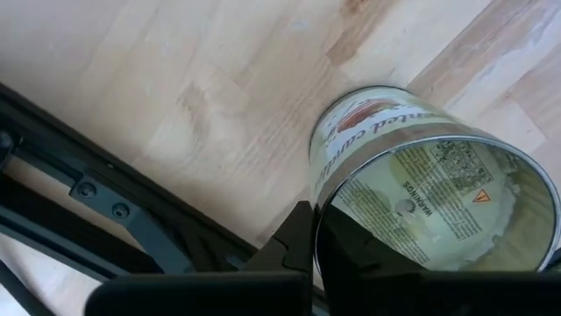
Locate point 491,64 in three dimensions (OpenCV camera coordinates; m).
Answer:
(0.117, -0.054, 0.157)

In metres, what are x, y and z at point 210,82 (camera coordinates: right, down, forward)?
(-0.040, -0.045, 0.160)

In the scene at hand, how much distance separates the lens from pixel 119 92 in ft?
0.531

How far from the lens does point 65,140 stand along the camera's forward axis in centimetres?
16.4

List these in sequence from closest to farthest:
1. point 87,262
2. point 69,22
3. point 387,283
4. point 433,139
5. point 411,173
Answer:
point 387,283
point 433,139
point 411,173
point 69,22
point 87,262

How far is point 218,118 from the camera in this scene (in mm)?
169

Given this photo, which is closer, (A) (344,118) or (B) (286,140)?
(A) (344,118)

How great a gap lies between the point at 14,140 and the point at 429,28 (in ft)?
0.733

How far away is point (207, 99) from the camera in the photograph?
0.164 metres

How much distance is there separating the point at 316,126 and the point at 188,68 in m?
0.079

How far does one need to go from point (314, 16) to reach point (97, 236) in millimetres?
207

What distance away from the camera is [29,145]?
15.8 centimetres

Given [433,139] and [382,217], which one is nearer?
[433,139]

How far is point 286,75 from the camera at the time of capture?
15.9cm

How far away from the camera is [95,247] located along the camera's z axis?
19.9 centimetres

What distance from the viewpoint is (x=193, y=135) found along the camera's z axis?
173mm

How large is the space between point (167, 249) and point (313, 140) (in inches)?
4.30
